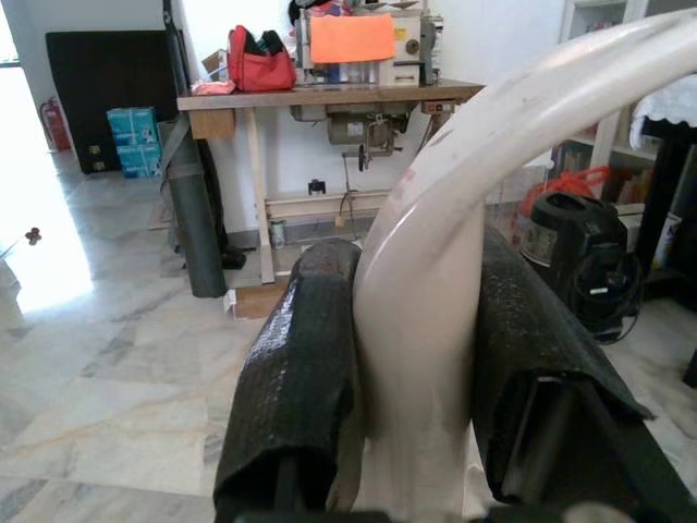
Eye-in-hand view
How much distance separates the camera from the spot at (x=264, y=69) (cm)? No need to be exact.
130 centimetres or so.
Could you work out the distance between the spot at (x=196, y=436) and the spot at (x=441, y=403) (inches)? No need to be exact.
43 inches or so.
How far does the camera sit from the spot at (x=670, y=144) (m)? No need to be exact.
Looks like 1.18 metres.
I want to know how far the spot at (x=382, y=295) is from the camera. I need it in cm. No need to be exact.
It's roughly 6 centimetres from the lens.
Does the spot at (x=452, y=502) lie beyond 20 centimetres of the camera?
no
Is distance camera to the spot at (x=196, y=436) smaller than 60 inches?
yes
